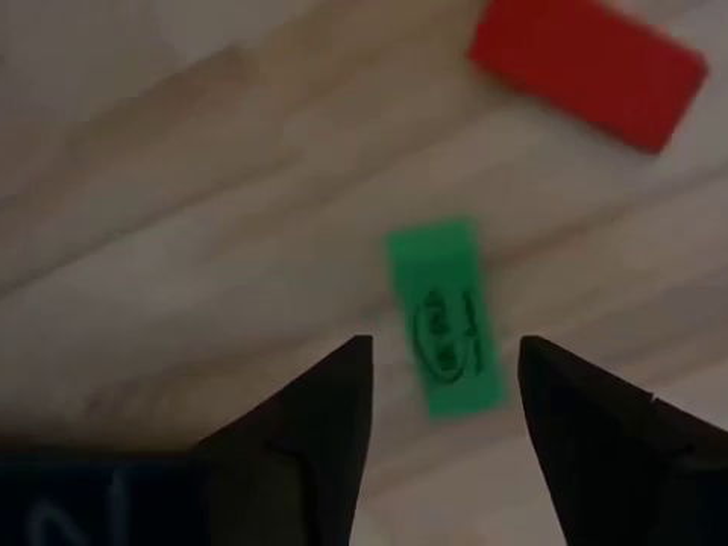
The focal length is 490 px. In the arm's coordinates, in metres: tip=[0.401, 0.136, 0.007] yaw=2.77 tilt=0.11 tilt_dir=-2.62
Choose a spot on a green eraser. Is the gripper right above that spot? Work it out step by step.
Green eraser: at (446, 317)
Spot straight below the gripper: (445, 339)
Offset right in the picture ≈ 0.000 m
Offset up in the picture ≈ 0.005 m
Picture right, in the arm's axes = (cos(yaw), sin(yaw)) = (cos(2.77), sin(2.77)) = (-0.932, 0.363)
Picture up, in the arm's axes = (-sin(yaw), cos(yaw)) = (-0.363, -0.932)
Move = offset right · picture right + offset up · picture up = 0.000 · (-0.932, 0.363) + 0.005 · (-0.363, -0.932) = (-0.002, -0.005) m
Target = tip + move = (0.401, 0.136) + (-0.002, -0.005) = (0.399, 0.131) m
Length of the move = √((-0.002)² + (-0.005)²) = 0.005 m
Lined up (within 0.02 m)? 0.005 < 0.02, so yes
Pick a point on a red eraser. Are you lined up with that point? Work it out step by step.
Red eraser: at (587, 69)
Spot straight below the gripper: (445, 339)
Offset right in the picture ≈ 0.027 m
Offset up in the picture ≈ 0.062 m
Picture right, in the arm's axes = (cos(yaw), sin(yaw)) = (cos(2.77), sin(2.77)) = (-0.932, 0.363)
Picture up, in the arm's axes = (-sin(yaw), cos(yaw)) = (-0.363, -0.932)
Move = offset right · picture right + offset up · picture up = 0.027 · (-0.932, 0.363) + 0.062 · (-0.363, -0.932) = (-0.048, -0.048) m
Target = tip + move = (0.401, 0.136) + (-0.048, -0.048) = (0.353, 0.088) m
Length of the move = √((-0.048)² + (-0.048)²) = 0.068 m
Lined up (within 0.02 m)? 0.068 ≥ 0.02, so no
